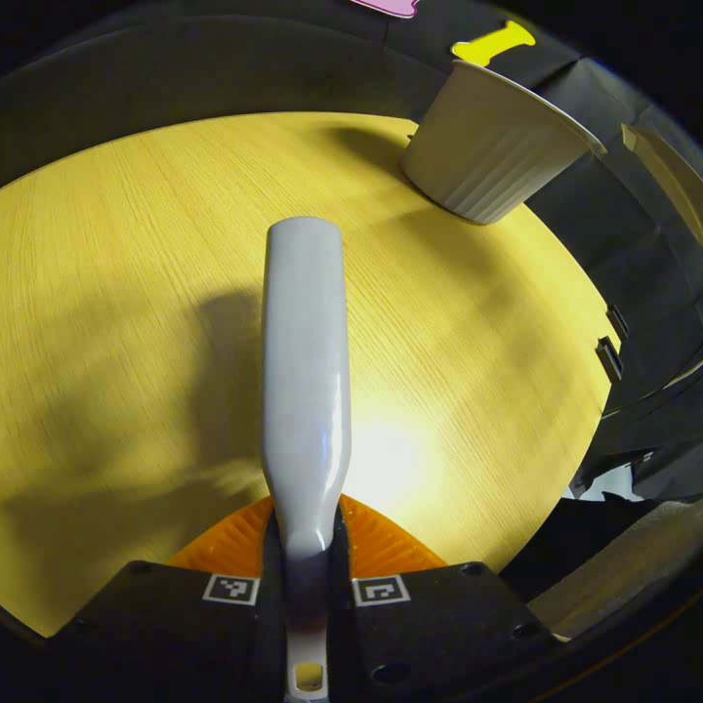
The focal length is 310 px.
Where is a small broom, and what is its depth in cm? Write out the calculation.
Pixel: (306, 361)
Endpoints: (264, 459), (350, 459)
Apparent span = 350 - 264 = 86 px
Physical span ≈ 3.1 cm
Distance from the camera = focal length * physical span / apparent span = 310 * 3.1 / 86 = 11.2 cm
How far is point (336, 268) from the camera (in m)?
0.128
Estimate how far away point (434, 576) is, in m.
0.063
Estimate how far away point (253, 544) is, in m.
0.091
